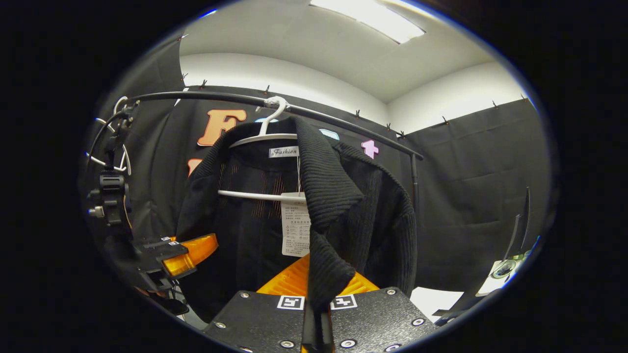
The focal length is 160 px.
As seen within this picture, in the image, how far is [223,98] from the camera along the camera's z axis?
0.221 metres

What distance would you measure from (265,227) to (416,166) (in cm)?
45.4

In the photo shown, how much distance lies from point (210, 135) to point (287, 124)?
0.913m

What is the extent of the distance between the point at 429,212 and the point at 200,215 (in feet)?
4.914

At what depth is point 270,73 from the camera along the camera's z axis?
1585 mm

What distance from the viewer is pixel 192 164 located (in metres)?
0.762

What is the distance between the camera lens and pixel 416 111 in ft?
5.996

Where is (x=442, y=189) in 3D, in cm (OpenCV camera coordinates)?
(107.8, 9.3, 100.6)

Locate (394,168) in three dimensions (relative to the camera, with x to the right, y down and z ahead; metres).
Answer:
(0.781, -0.133, 1.410)

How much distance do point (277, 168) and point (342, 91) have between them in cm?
244.4

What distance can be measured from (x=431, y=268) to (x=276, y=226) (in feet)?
4.699

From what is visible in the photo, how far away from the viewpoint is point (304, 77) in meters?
1.810

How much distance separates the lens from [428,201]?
112.3 cm

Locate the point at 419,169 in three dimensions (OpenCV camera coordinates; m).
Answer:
(0.999, -0.114, 1.270)

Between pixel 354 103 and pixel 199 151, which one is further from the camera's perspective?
pixel 354 103

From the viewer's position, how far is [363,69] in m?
1.790

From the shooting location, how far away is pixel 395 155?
1.451 m

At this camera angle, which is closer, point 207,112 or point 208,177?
point 208,177

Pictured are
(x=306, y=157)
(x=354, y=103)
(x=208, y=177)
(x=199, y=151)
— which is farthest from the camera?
(x=354, y=103)

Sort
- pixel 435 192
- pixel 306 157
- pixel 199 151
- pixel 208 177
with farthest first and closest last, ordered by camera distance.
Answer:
pixel 435 192 → pixel 199 151 → pixel 208 177 → pixel 306 157

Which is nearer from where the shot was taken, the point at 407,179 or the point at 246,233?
the point at 246,233

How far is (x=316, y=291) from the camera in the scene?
0.070m

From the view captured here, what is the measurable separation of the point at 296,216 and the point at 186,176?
0.955 metres
